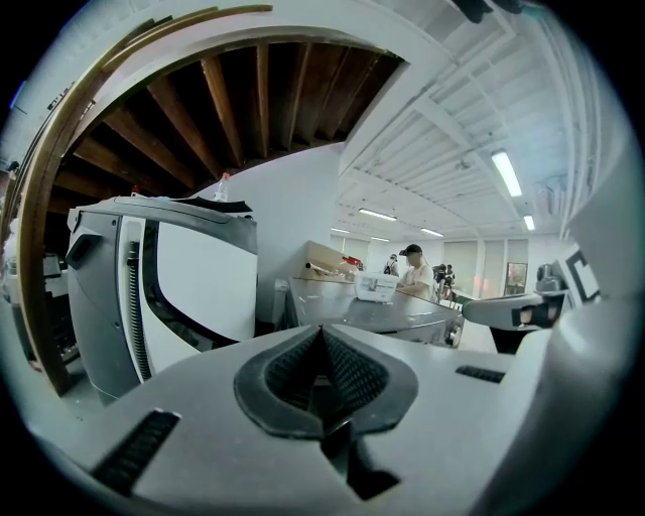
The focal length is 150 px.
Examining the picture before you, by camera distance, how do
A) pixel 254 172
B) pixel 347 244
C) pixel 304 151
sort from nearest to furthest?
1. pixel 254 172
2. pixel 304 151
3. pixel 347 244

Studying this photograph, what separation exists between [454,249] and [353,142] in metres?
5.834

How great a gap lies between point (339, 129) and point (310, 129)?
0.494 metres

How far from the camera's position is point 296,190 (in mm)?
1637

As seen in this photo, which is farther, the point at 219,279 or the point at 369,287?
the point at 369,287

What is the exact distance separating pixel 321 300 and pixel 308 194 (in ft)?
4.990

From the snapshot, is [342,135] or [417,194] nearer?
[342,135]

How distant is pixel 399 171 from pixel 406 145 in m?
0.688

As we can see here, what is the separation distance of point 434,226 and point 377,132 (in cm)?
443.8

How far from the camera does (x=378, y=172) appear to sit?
2493 millimetres

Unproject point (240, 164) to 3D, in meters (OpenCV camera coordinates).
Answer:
(-0.821, -0.918, 1.312)

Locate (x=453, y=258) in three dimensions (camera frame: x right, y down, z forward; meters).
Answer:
(5.086, 0.159, 4.746)

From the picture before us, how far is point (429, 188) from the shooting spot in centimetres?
255.5

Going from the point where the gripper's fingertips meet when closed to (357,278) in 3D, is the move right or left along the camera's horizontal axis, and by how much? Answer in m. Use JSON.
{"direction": "right", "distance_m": 0.117}

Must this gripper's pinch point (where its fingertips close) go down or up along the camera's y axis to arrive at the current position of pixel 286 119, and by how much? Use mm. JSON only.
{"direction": "up", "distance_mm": 1219}

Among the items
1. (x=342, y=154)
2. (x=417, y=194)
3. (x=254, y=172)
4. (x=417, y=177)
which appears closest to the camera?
(x=254, y=172)

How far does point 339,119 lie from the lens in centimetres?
126.7

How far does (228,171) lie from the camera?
4.325 feet

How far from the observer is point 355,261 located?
1.172 m

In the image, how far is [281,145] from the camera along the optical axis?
1407mm

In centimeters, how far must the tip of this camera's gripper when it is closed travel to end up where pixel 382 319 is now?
29.0

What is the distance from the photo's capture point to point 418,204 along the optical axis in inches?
129.42

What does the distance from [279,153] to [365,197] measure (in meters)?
2.604

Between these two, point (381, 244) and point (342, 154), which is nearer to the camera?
point (342, 154)

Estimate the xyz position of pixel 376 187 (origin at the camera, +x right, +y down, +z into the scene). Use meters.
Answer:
(1.195, -1.431, 2.997)

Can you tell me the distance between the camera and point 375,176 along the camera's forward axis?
2.610m

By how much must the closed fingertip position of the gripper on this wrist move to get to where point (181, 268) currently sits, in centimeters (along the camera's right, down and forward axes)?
(-32.8, -2.0, 16.7)
